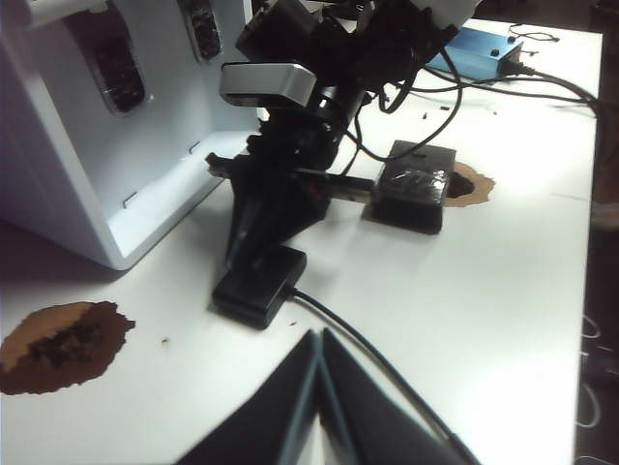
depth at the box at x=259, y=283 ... 34.5 cm
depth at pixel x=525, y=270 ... 37.9 cm
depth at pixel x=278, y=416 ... 6.4 cm
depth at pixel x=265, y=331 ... 33.8 cm
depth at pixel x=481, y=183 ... 47.0 cm
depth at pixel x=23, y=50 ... 25.1 cm
